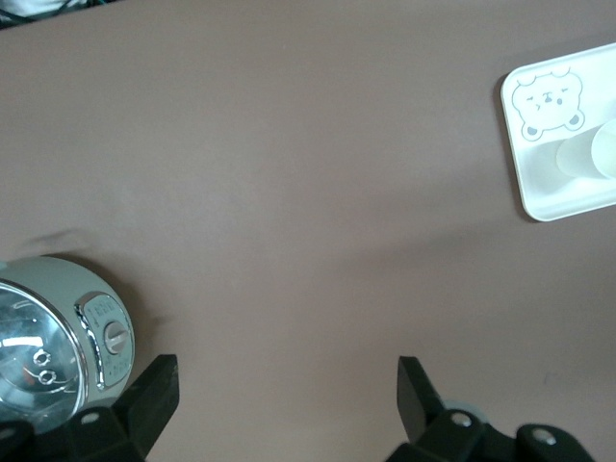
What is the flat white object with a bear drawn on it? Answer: It looks like a white tray with rounded corners.
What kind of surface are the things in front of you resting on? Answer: They are resting on a plain, smooth, greyish-brown surface.
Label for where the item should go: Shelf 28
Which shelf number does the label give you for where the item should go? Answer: Shelf 28
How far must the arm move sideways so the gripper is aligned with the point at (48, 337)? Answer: Roughly 32.3 cm to the left for the point at (48, 337).
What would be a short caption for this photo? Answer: Tabletop seen past black gripper fingers
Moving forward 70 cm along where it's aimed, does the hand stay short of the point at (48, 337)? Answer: No
